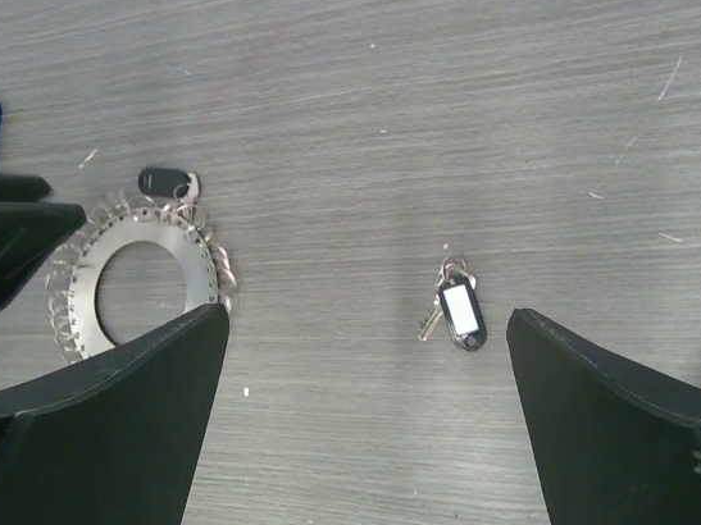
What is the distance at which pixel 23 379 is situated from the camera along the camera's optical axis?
42.2cm

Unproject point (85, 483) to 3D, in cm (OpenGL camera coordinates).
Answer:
(-4.2, -3.5, -8.1)

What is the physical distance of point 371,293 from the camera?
0.33 metres

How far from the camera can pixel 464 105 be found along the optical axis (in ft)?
1.06

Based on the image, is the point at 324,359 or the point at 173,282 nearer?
the point at 324,359

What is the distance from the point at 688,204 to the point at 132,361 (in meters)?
0.30

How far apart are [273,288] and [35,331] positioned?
220mm

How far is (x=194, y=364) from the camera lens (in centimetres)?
12.7

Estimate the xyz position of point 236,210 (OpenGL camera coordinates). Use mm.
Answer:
(-84, 38, -372)

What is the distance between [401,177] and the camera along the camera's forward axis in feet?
1.10

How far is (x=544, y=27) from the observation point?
12.30 inches

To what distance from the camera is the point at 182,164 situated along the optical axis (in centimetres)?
39.2

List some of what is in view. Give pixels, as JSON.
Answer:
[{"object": "ring", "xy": [141, 284]}]

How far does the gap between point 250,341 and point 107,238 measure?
15.3cm

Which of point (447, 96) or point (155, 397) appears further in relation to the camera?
point (447, 96)

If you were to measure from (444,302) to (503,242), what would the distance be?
0.05 meters

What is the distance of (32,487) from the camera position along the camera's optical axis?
0.227 ft

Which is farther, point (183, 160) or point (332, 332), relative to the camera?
point (183, 160)
